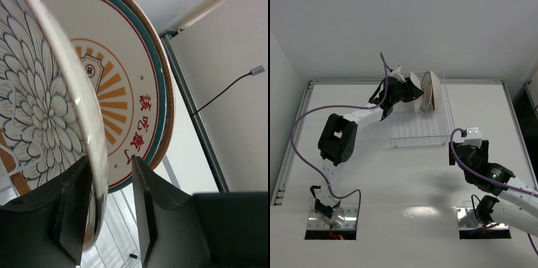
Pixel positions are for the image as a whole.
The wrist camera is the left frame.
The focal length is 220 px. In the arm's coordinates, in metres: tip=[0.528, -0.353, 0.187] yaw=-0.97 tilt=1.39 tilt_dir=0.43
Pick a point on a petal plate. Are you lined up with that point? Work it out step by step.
Petal plate: at (40, 112)
Spot straight below the gripper: (19, 196)
Gap right in the image ≈ -0.037 m, after correcting for the viewing angle (in raw pixels, the point is right of the landing spot)
Gap up in the image ≈ 0.046 m
Image right, in the arm's axes = (cos(yaw), sin(yaw)) = (cos(-0.97), sin(-0.97)) = (0.565, -0.825)
Image up, in the arm's axes = (-sin(yaw), cos(yaw)) = (0.825, 0.565)
Move = gap right × image right + gap up × image up = -0.037 × (0.565, -0.825) + 0.046 × (0.825, 0.565) = (0.017, 0.057) m
Target = tip + move = (0.528, -0.353) + (0.017, 0.057) = (0.545, -0.296) m
Length of the move = √(0.017² + 0.057²) = 0.059 m
Lined up (within 0.02 m)? 0.059 ≥ 0.02, so no
